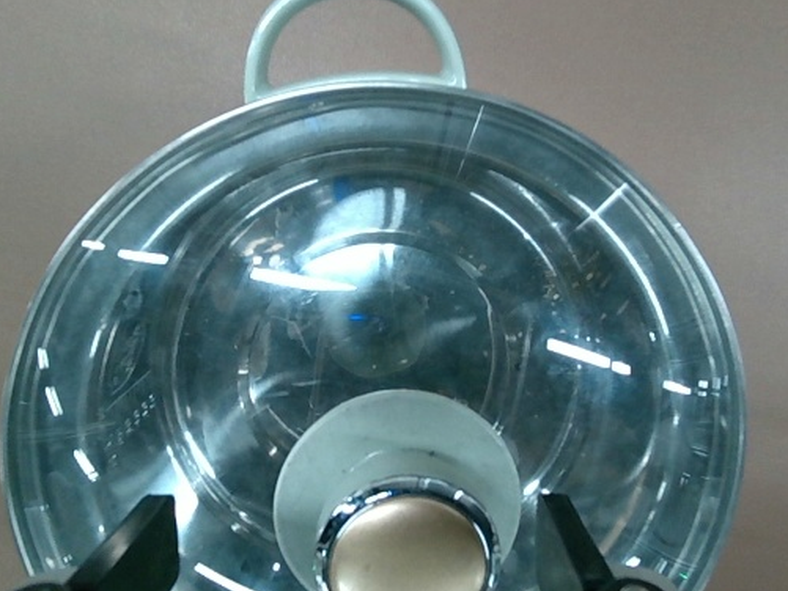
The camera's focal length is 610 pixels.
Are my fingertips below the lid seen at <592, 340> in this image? yes
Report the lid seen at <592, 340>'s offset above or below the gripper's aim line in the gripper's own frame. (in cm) up 3.6
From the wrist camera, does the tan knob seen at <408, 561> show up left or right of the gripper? right
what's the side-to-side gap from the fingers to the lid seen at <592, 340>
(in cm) right 7.8
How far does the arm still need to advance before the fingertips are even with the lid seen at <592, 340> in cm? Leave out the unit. 4.9
